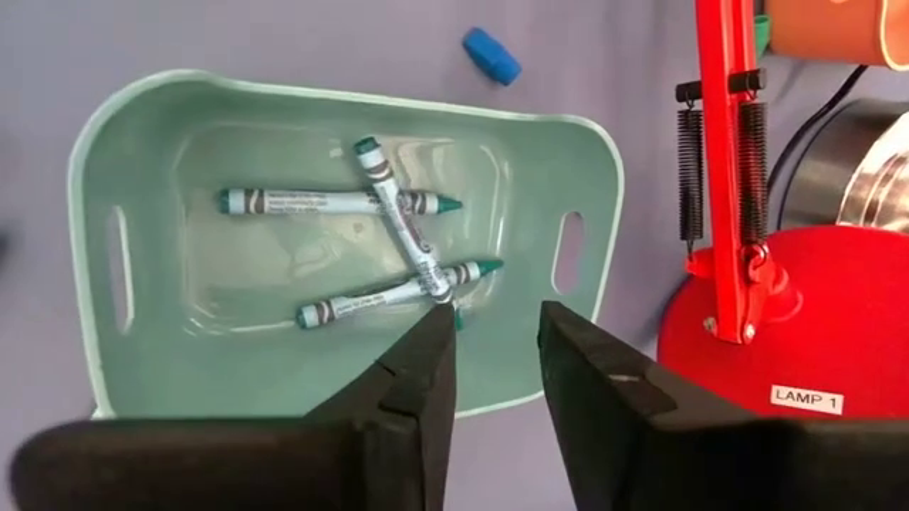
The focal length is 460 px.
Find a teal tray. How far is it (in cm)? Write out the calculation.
Location: (129, 186)
Edges: (71, 244), (614, 244)
Span in the image = 614 - 71 = 543 px
Real span ~ 15.5 cm
Depth = focal length * real span / span in the image = 460 * 15.5 / 543 = 13.1 cm
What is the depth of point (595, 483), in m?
0.075
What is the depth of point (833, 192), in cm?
28.4
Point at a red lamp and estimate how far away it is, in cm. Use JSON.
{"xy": [739, 171], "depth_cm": 18.4}
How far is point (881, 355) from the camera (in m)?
0.200
